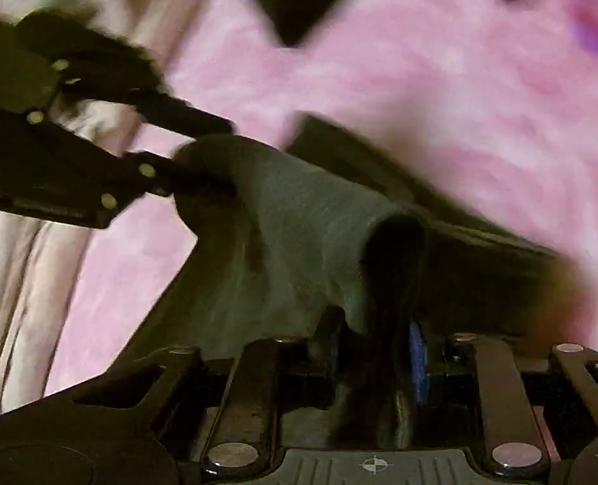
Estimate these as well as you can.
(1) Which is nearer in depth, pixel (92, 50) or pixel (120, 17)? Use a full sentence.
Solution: Weighing pixel (92, 50) against pixel (120, 17) for camera distance, the nearer is pixel (92, 50).
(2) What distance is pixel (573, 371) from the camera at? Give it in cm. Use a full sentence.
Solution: Measured from the camera, pixel (573, 371) is 7.3 centimeters away.
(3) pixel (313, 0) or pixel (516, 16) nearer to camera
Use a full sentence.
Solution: In the depth comparison of pixel (313, 0) and pixel (516, 16), the closer one is pixel (516, 16).
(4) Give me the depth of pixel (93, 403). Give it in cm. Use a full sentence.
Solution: Looking through the camera, pixel (93, 403) is about 7.5 centimeters away.
